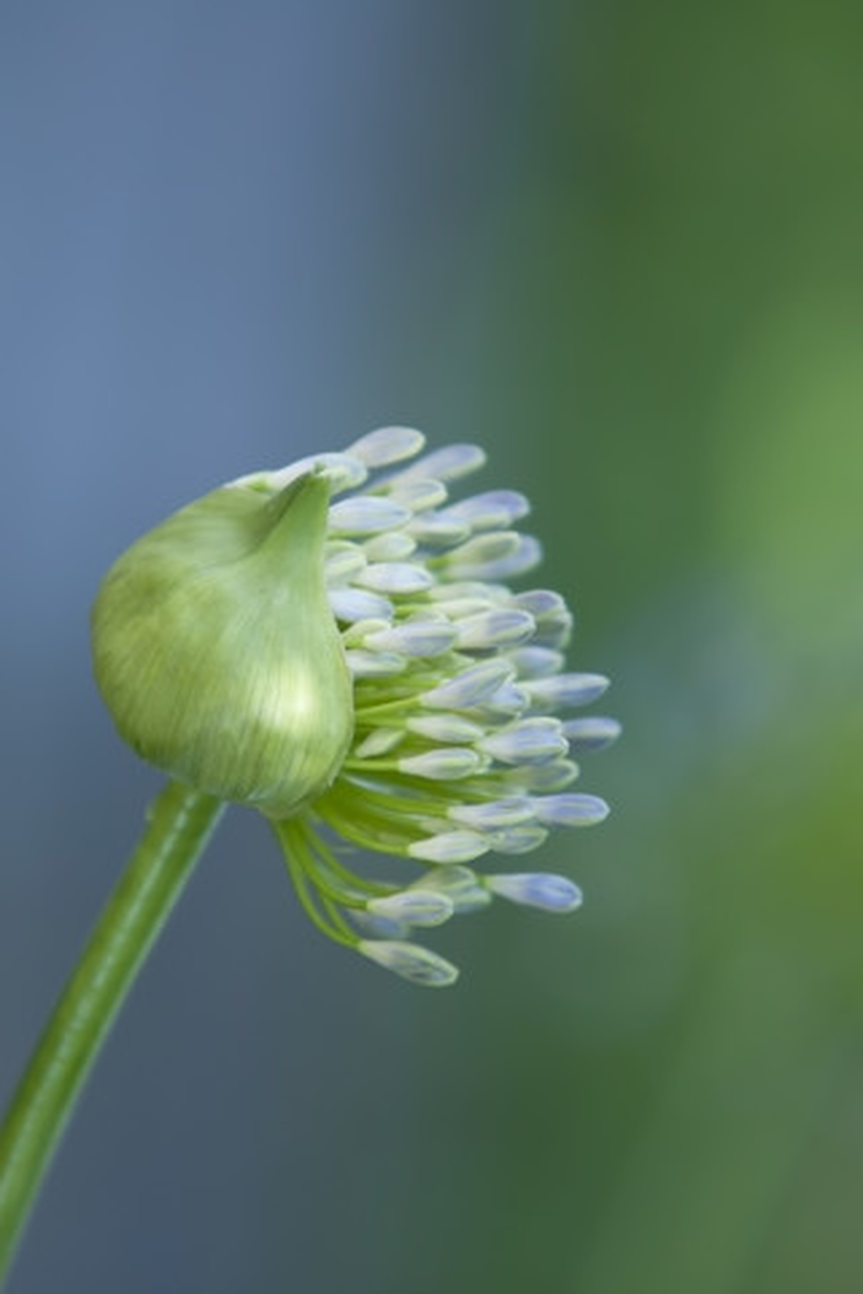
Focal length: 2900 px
**Please give distance of the green bud sheath at (230, 648) from the flower cluster at (438, 702). I need it in millimeters. Roughly is fine.**
26

**Is the green bud sheath more than 10 millimeters wide, edge to edge? True or false?**
true

**Measure longest side of the flower cluster at (438, 702). I need it in millimeters. Roughly is fine.**
53

